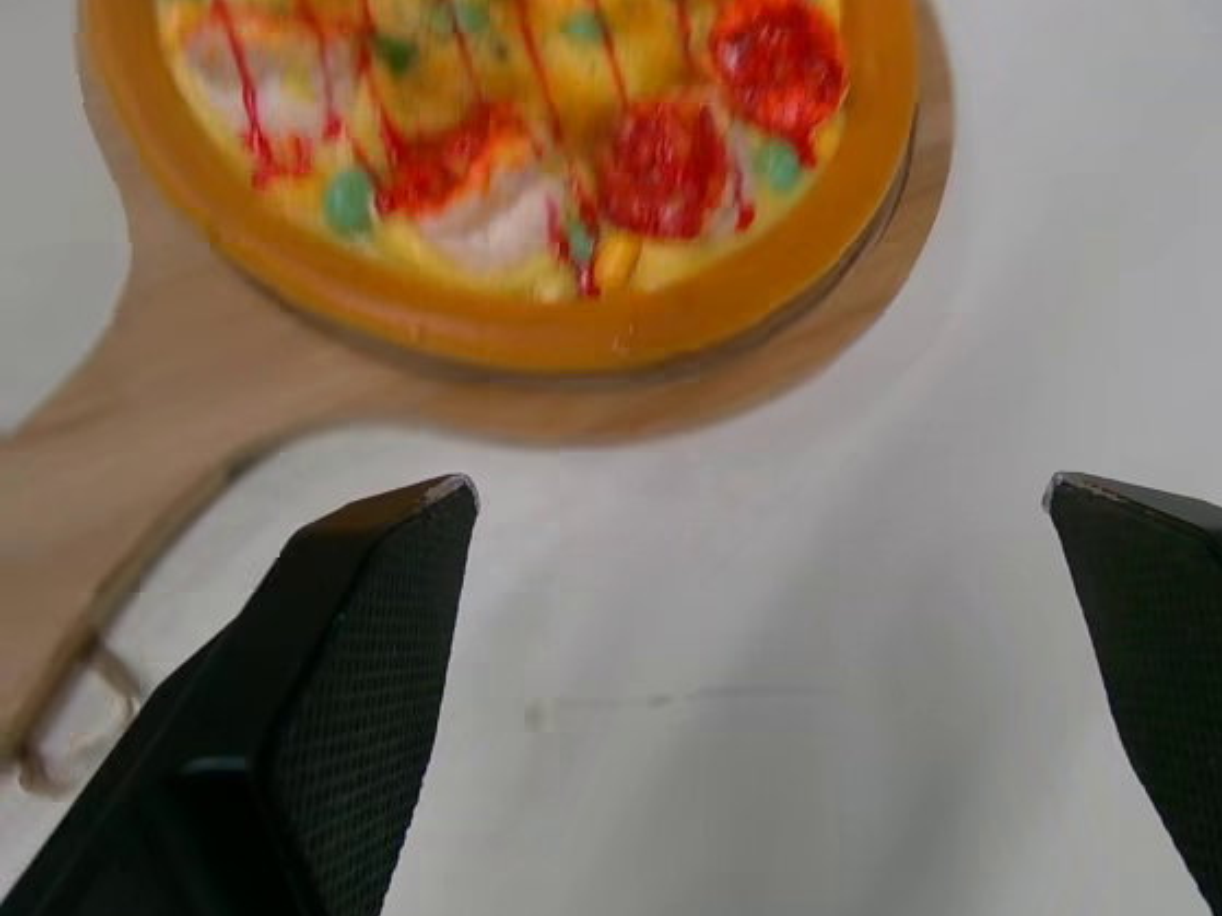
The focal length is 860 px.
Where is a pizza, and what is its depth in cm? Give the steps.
Pixel: (551, 99)
Edge pixels: (184, 98), (847, 98)
Apparent size = 847 − 184 = 663 px
Physical size ≈ 12.8 cm
Depth = focal length × physical size ÷ apparent size = 860 × 12.8 ÷ 663 = 16.6 cm
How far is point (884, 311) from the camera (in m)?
0.20
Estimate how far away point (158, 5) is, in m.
0.16
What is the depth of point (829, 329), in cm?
18.7
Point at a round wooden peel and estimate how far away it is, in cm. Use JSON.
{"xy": [206, 374], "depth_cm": 16.1}
